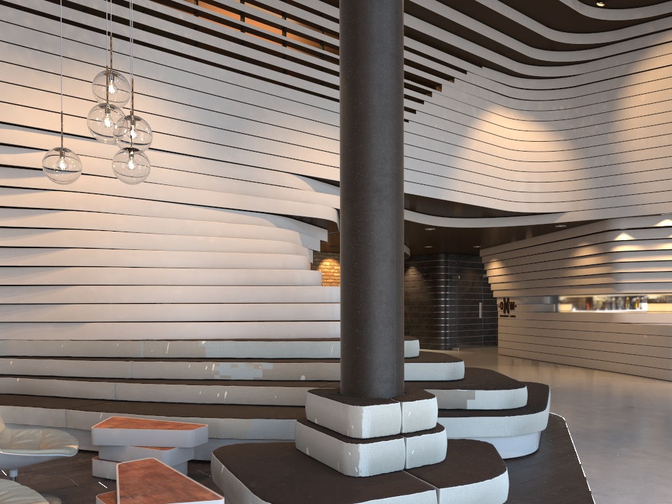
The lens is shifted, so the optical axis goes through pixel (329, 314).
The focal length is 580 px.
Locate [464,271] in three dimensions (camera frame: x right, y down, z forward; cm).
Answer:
(371, -118, 1584)

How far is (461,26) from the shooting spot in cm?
866

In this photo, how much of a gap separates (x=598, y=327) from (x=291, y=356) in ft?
25.8

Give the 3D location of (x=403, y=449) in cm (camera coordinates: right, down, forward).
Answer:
(39, 71, 305)

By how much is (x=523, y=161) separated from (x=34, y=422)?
344 inches

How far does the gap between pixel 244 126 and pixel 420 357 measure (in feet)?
11.2

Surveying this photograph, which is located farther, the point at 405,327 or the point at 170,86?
the point at 405,327

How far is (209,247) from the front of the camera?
20.3ft

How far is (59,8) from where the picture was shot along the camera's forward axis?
545 centimetres

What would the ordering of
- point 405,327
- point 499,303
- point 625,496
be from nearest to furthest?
point 625,496, point 499,303, point 405,327

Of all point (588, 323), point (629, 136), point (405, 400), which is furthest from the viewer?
point (588, 323)

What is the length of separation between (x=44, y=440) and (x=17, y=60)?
3.59 metres

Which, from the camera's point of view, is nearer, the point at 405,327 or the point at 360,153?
the point at 360,153

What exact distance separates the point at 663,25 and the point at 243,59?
6.87 m

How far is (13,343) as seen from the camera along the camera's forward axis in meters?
5.74

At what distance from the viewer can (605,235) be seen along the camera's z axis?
10.2 m

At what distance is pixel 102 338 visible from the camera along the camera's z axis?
563cm

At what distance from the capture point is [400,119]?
10.8 ft

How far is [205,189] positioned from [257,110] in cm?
122

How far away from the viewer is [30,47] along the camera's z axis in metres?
5.30

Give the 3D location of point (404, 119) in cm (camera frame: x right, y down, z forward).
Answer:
(111, -287, 851)

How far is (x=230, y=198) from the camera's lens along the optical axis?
6.57 metres

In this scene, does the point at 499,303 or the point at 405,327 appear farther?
the point at 405,327
